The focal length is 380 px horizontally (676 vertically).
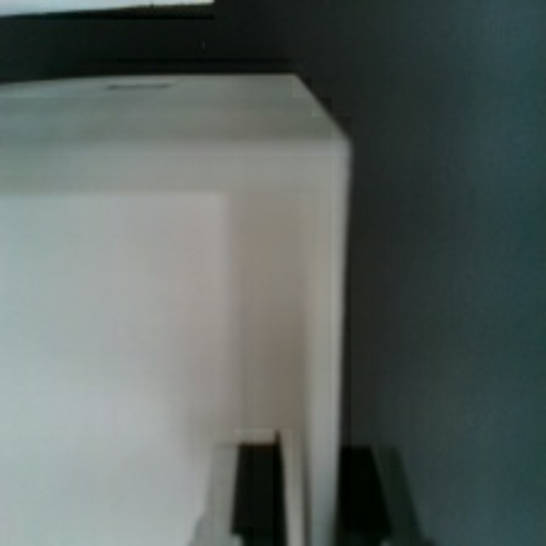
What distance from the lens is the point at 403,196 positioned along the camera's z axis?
0.18m

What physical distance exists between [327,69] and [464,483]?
0.477ft

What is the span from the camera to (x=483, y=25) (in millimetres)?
170

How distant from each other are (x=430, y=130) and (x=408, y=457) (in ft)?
0.32

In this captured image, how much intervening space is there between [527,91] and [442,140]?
0.04 m

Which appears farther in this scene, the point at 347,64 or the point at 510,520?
the point at 510,520

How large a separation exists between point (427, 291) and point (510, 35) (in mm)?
73

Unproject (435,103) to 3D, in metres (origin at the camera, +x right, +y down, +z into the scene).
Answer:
(0.072, -0.042, 0.175)

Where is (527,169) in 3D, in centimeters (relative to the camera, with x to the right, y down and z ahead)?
(11.7, -2.6, 18.1)

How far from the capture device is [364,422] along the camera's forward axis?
0.20 m

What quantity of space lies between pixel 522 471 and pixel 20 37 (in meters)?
0.27

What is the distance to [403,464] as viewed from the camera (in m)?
0.21

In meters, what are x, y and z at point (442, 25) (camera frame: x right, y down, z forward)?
(0.073, -0.060, 0.170)

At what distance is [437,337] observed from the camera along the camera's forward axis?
0.20 metres

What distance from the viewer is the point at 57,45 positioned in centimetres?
16.6

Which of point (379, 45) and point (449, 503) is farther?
point (449, 503)

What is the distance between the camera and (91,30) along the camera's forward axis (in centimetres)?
16.5

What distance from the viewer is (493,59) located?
6.78 inches

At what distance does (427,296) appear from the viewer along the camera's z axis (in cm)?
19.1

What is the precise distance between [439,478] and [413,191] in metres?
0.09

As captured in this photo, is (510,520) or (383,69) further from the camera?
(510,520)
